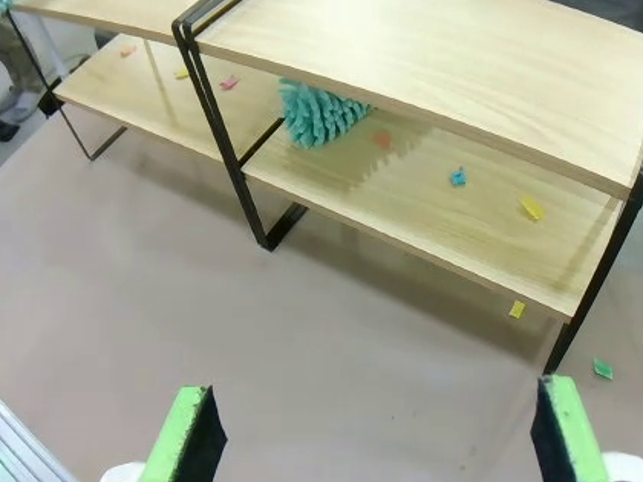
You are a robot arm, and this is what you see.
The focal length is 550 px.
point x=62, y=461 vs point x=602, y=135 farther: point x=62, y=461
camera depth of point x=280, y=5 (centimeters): 49.5
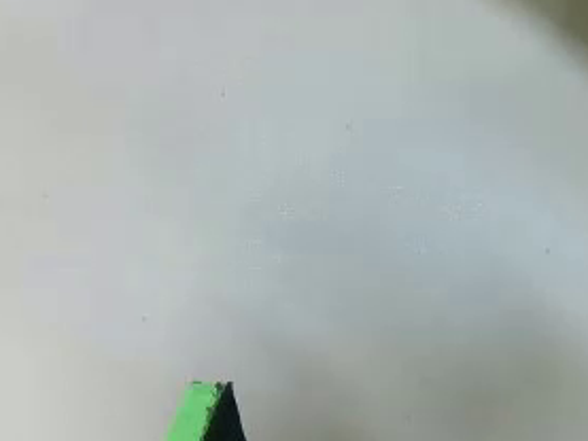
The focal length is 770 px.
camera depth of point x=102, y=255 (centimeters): 24.9
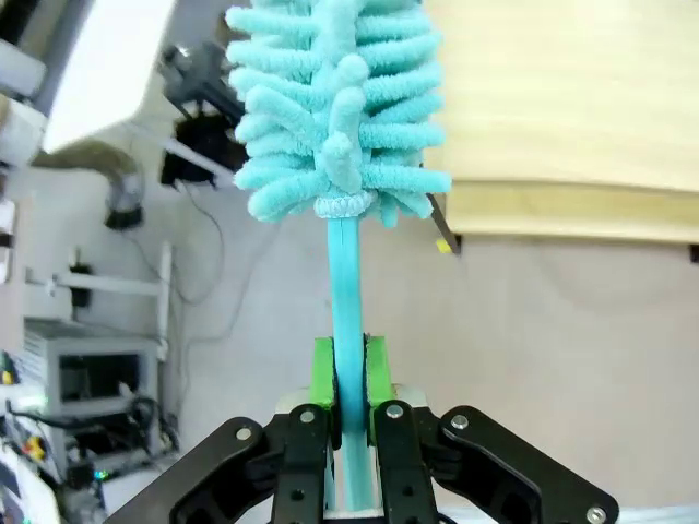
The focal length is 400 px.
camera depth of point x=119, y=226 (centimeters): 209.3
